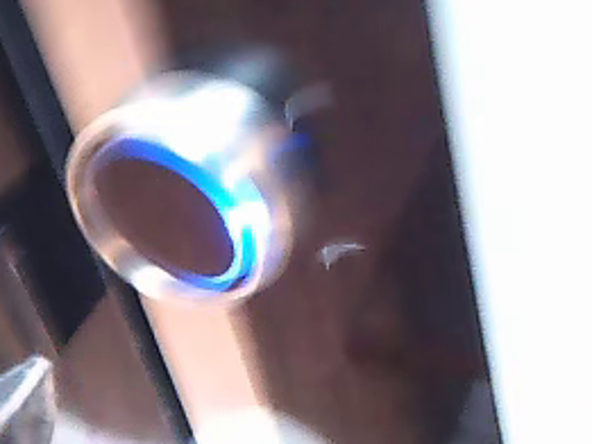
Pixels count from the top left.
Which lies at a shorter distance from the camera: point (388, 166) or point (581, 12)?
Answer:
point (581, 12)
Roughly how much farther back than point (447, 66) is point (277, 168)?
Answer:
about 2.8 cm
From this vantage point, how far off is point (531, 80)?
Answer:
about 17.7 cm
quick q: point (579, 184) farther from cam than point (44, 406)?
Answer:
yes
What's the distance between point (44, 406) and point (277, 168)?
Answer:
about 9.6 cm
